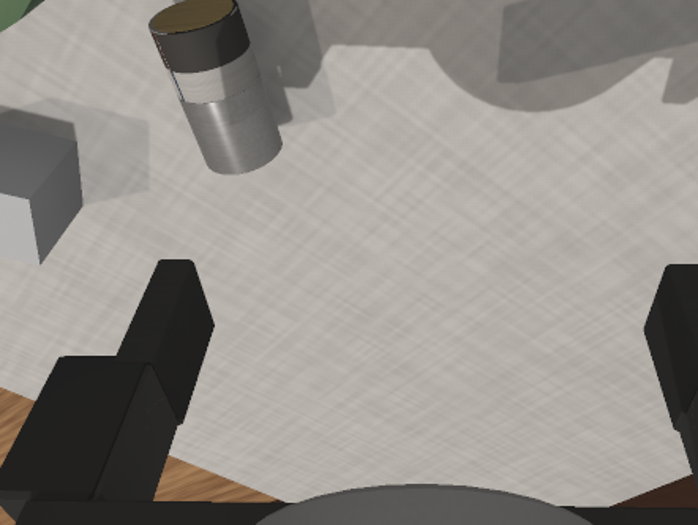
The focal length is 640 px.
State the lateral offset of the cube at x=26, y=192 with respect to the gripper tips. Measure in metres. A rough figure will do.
Left 0.13 m.

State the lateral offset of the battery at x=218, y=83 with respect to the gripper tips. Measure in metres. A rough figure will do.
Left 0.06 m.

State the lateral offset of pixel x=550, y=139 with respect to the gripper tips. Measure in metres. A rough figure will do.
Right 0.04 m.

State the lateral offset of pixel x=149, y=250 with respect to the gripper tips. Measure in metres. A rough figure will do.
Left 0.12 m.

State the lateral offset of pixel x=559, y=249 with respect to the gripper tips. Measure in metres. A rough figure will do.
Right 0.05 m.

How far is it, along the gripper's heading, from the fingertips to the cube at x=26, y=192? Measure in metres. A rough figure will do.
Around 0.06 m.

